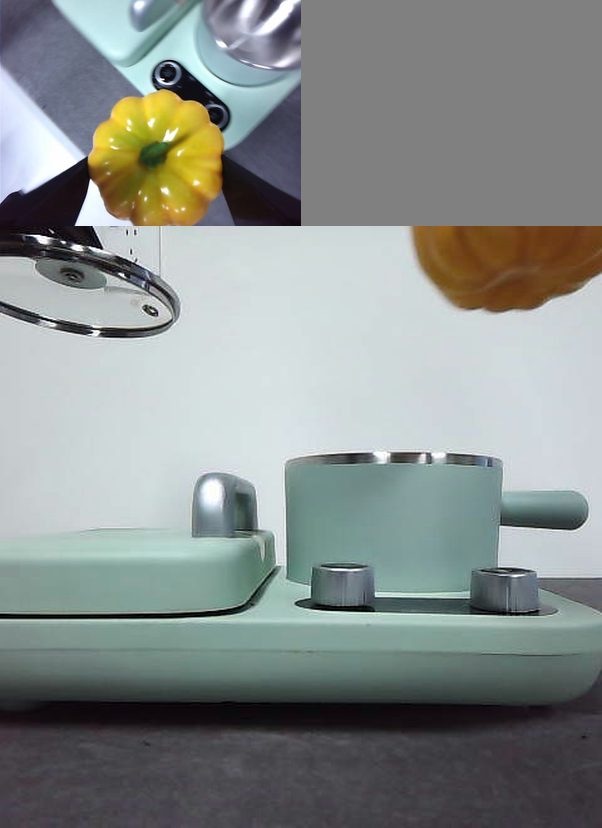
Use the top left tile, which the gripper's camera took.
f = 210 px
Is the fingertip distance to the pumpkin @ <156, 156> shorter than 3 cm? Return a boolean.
true
